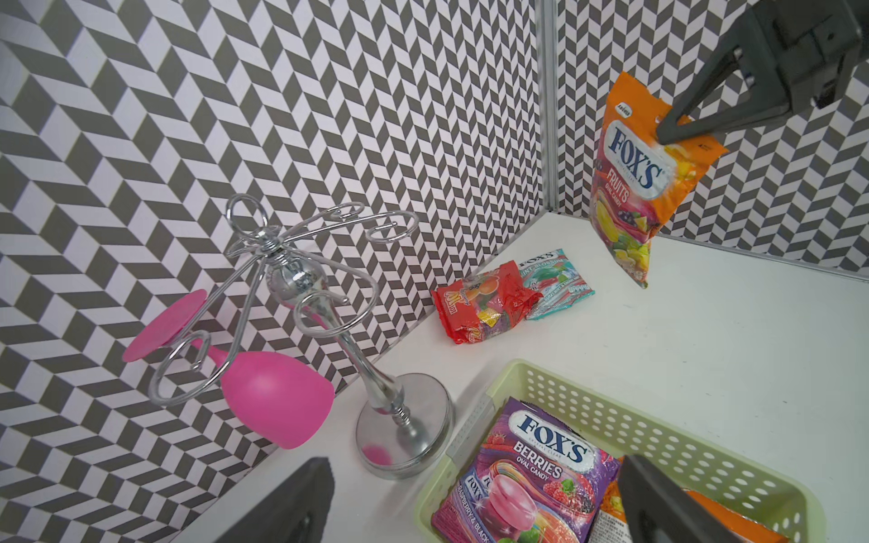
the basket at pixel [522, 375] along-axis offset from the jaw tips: 9.9 in.
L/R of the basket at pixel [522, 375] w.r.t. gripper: Right.
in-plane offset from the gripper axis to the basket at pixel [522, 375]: 3.2 in right, then 7.4 in down.
